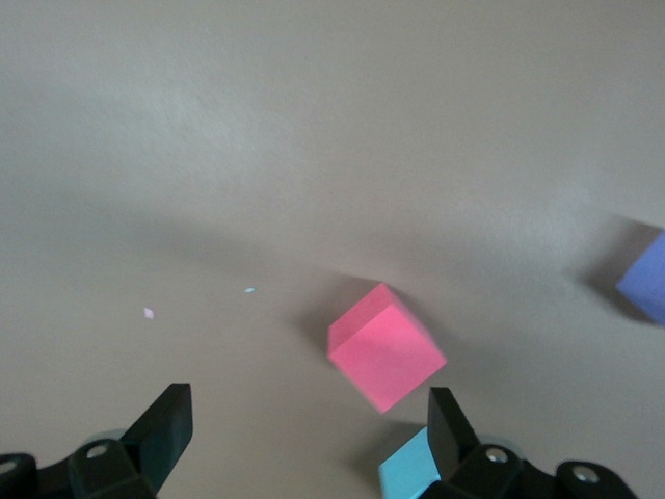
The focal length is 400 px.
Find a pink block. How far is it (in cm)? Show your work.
Pixel: (379, 345)
Opposite edges: (349, 311), (415, 387)
Apparent span = sqrt((415 - 349)^2 + (387 - 311)^2) = 101 px
Actual span: about 7.6 cm
Depth = focal length * actual span / apparent span = 400 * 7.6 / 101 = 30.1 cm
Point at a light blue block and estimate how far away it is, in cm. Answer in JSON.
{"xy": [407, 472], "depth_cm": 32.3}
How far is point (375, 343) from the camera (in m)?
0.28
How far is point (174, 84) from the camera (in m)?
0.31
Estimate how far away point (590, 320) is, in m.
0.34
